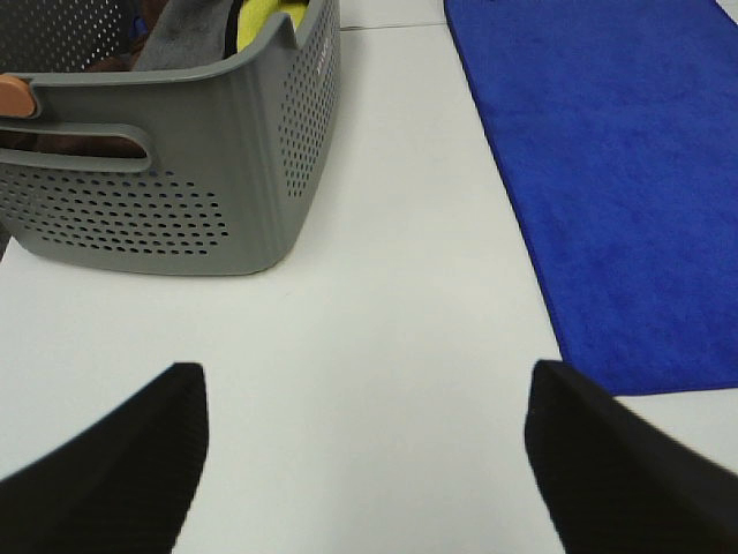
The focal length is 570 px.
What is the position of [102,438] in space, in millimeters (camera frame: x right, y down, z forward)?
(-40, 28, 86)

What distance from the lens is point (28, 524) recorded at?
0.209 ft

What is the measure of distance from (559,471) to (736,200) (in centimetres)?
49.1

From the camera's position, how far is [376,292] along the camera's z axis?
445mm

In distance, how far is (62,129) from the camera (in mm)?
343

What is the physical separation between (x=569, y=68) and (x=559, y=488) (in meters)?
0.61

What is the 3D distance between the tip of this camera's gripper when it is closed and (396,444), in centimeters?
26.4

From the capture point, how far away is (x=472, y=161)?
21.30 inches

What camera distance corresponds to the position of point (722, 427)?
1.213 ft

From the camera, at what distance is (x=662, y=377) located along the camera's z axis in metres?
0.39

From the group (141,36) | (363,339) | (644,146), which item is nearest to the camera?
(363,339)

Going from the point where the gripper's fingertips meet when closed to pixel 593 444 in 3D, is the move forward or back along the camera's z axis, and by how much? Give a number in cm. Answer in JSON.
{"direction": "back", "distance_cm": 2.9}

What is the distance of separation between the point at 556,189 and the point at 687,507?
468 millimetres

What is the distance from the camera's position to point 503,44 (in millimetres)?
663

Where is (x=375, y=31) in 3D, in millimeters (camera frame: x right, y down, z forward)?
(10, -269, 699)

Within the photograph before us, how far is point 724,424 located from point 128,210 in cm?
42.2

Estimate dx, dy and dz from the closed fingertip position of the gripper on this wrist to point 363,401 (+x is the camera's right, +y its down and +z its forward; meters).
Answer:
(-0.002, 0.070, 0.267)

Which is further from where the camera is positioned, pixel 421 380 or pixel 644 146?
pixel 644 146

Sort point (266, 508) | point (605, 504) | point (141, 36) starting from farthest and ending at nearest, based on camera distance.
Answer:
point (141, 36), point (266, 508), point (605, 504)

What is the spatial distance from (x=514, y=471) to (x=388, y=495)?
0.08 meters

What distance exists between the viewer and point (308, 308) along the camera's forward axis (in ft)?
1.44

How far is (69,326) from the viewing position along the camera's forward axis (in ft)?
1.43

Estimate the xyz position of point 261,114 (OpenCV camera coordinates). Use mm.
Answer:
(-65, -85, 353)

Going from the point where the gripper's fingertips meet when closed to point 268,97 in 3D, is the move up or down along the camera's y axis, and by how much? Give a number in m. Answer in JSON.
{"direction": "up", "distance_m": 0.127}

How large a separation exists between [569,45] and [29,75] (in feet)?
1.82

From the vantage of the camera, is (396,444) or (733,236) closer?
(396,444)
